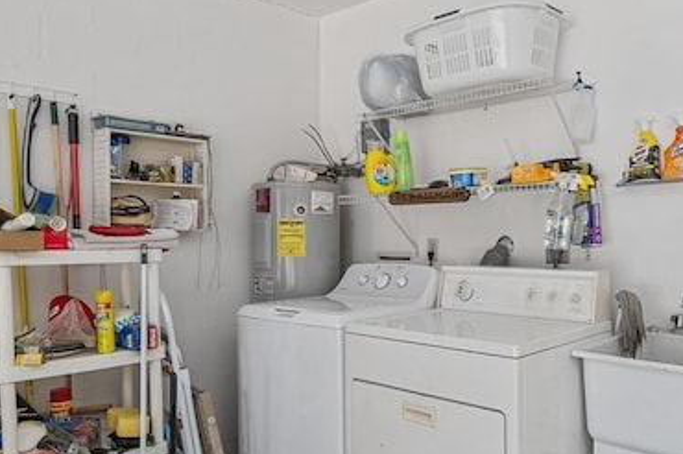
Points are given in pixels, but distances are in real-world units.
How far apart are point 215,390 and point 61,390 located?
2.88 feet

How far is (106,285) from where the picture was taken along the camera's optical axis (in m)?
2.90

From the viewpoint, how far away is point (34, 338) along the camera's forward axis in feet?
7.42

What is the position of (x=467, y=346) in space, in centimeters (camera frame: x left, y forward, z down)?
(-39, 176, 36)

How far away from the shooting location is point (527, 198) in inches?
100

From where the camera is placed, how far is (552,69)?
2.39 meters

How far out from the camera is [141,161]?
2982 mm

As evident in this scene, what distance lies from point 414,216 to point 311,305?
81 centimetres

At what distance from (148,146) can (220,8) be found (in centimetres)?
85

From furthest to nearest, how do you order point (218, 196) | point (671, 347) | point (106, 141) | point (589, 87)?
1. point (218, 196)
2. point (106, 141)
3. point (589, 87)
4. point (671, 347)

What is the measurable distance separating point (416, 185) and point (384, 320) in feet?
3.51

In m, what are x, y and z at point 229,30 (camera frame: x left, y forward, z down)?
(0.56, 3.30, -1.04)

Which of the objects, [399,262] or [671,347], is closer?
[671,347]

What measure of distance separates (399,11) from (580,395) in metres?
2.23

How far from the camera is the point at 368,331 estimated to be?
2085 mm

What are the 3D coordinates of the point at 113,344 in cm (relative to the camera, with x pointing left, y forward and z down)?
(81, 233, 43)

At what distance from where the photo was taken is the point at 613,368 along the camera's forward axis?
1.71 m

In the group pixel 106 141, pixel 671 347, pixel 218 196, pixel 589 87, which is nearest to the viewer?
pixel 671 347

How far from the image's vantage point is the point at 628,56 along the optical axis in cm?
225

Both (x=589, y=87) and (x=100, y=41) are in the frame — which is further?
(x=100, y=41)

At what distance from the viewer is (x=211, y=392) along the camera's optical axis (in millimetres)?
3194

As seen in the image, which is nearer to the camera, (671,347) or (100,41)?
(671,347)

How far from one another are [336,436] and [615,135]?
62.7 inches
